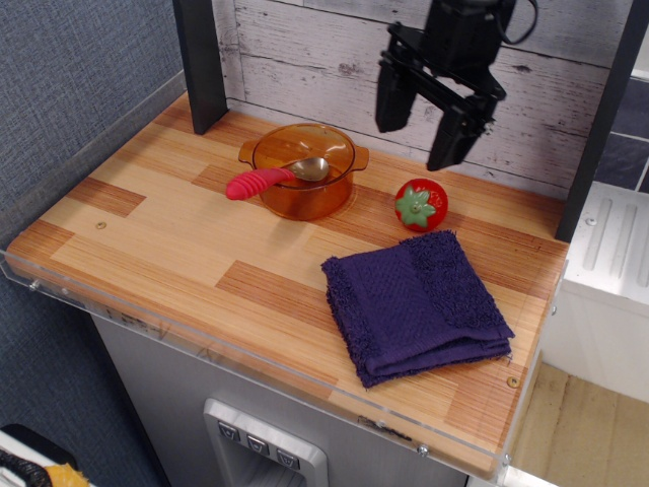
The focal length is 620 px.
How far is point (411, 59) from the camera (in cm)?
41.6
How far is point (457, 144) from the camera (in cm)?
40.4
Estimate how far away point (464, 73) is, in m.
0.38
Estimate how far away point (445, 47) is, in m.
0.37
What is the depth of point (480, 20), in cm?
36.3
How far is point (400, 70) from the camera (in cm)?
41.1
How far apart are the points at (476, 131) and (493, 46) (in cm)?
5.7
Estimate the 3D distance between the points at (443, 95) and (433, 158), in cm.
4.0
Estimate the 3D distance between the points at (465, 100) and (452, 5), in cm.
5.6
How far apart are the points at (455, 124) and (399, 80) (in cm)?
6.3
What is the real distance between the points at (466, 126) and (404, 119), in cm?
7.5
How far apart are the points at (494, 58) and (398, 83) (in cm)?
6.4
